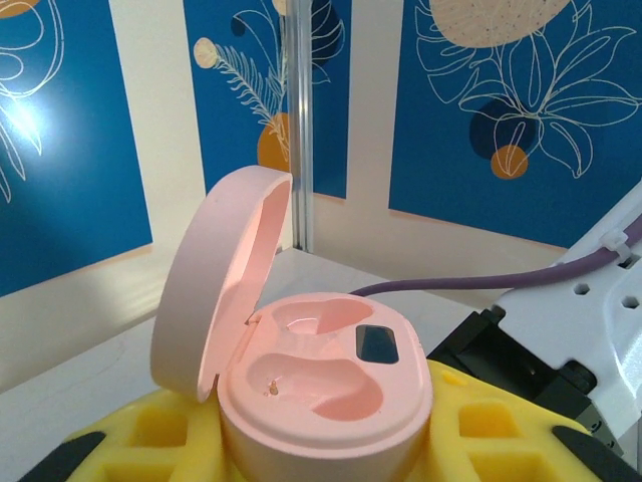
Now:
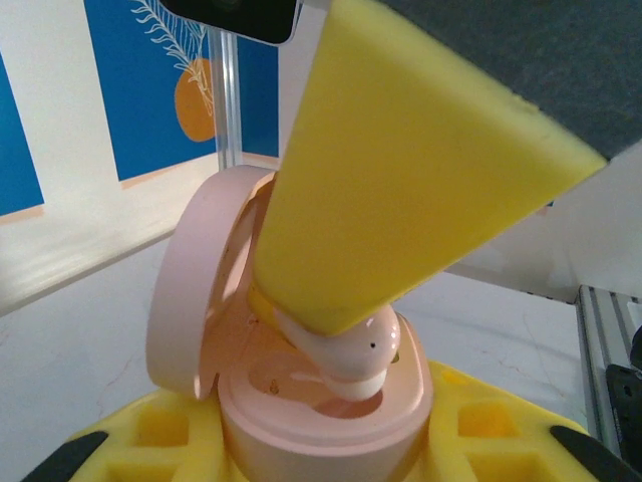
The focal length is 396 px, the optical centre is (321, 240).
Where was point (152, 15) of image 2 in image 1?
[243, 83]
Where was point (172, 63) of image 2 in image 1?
[256, 120]
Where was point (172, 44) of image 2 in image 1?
[257, 104]
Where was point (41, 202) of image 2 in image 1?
[150, 241]
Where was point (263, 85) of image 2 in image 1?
[334, 135]
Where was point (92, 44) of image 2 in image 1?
[196, 112]
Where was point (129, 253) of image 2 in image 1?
hidden
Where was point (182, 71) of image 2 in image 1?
[264, 126]
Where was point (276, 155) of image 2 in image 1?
[344, 196]
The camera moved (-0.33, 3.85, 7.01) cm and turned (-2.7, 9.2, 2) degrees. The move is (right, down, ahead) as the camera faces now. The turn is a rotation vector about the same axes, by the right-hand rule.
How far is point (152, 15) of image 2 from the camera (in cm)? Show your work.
Same point in image 1: (243, 83)
Lens distortion: small
With the camera's turn undone = (243, 83) rotated by (2.7, -9.2, -2) degrees = (165, 57)
Parallax in y = 57 - 15 = 42 px
Pixels from centre = 57 - 240 = -183 px
Depth = (focal length * move down - pixels from centre * move ahead) / parallax = (396 * 3.85 - (-183) * 7.01) / 42 = (1524.6 - (-1282.83)) / 42 = 2807.43 / 42 = 66.8 cm
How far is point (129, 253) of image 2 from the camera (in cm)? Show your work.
Same point in image 1: hidden, so can't triangulate
Depth ≈ 71.6 cm
